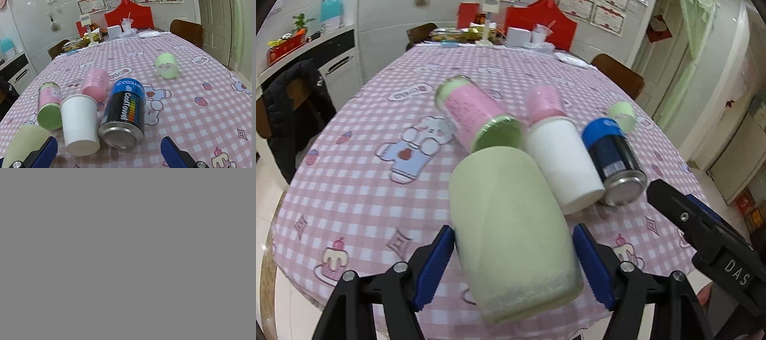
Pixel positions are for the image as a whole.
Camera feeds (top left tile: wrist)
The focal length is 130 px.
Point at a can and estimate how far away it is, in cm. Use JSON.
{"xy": [124, 116], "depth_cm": 16.8}
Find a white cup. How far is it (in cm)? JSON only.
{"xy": [80, 124], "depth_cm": 18.9}
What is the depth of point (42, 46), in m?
1.312
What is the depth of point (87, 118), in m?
0.199
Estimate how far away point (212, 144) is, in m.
0.151
